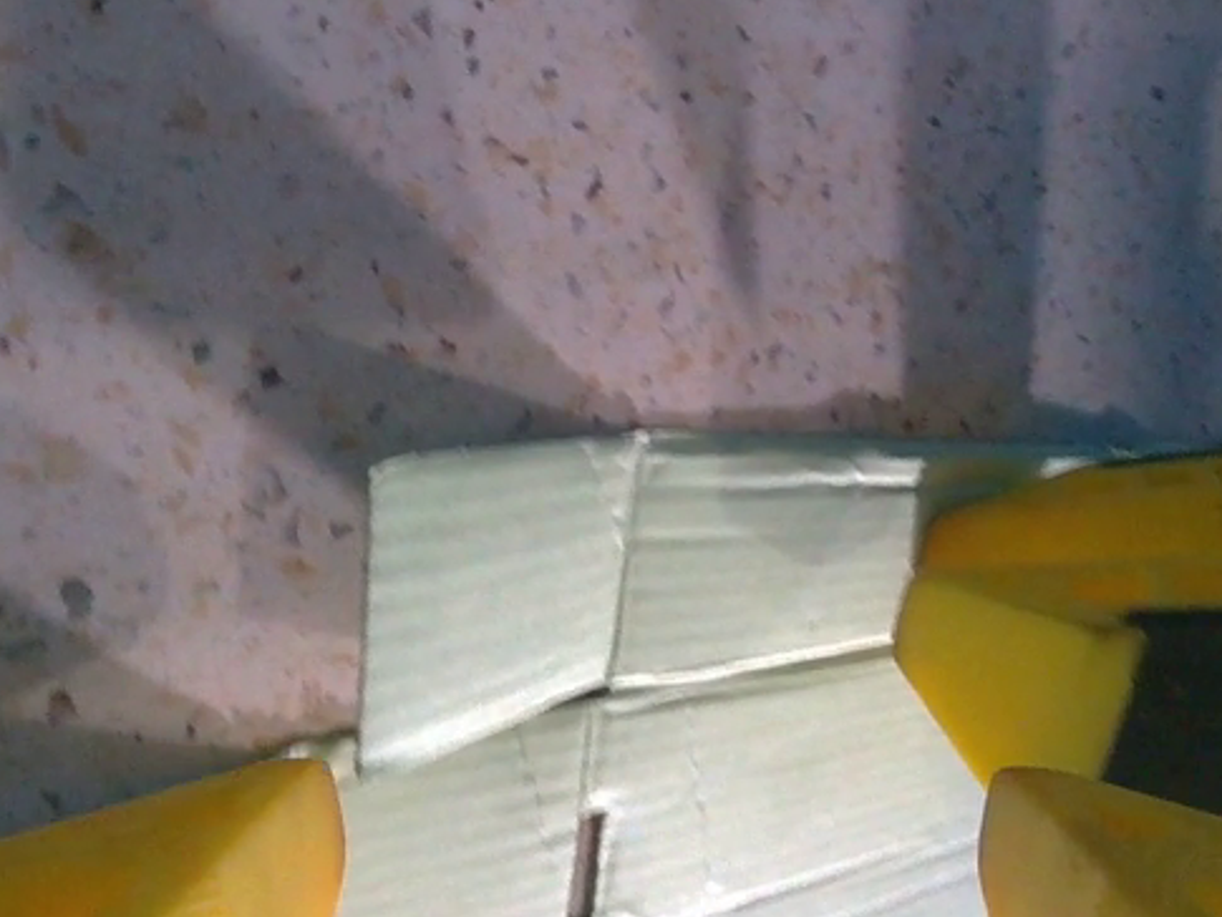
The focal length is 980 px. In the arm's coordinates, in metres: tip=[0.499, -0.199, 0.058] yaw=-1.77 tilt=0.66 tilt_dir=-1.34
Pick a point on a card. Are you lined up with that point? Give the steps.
Card: pixel (646, 711)
Spot straight below the gripper: (485, 677)
Gap right in the image ~ 0.025 m
Gap up in the image ~ -0.012 m
Image right, in the arm's axes = (cos(yaw), sin(yaw)) = (cos(-1.77), sin(-1.77)) = (-0.198, -0.980)
Image up, in the arm's axes = (-sin(yaw), cos(yaw)) = (0.980, -0.198)
Move = gap right * image right + gap up * image up = 0.025 * (-0.198, -0.980) + (-0.012) * (0.980, -0.198) = (-0.017, -0.022) m
New position = tip + move = (0.499, -0.199) + (-0.017, -0.022) = (0.482, -0.221) m
Distance to move = sqrt((-0.017)**2 + (-0.022)**2) = 0.028 m
Lined up (within 0.02 m)? 0.028 >= 0.02, so no
